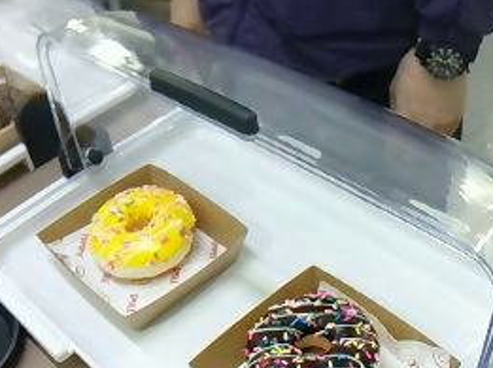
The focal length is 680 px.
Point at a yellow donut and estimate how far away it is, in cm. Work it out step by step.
Pixel: (142, 233)
Edges: (95, 256), (190, 208)
Size in pixels = √((190 - 95)² + (256 - 208)²) = 106 px
Real size ≈ 8.9 cm
Depth = focal length × real size / size in pixels = 680 × 8.9 / 106 = 57.1 cm
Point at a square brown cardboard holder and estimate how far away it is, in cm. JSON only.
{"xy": [218, 223], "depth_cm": 58.2}
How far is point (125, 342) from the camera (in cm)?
52.6
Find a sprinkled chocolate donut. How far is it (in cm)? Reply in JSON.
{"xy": [314, 346], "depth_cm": 46.1}
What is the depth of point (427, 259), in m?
0.555
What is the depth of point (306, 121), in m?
0.398
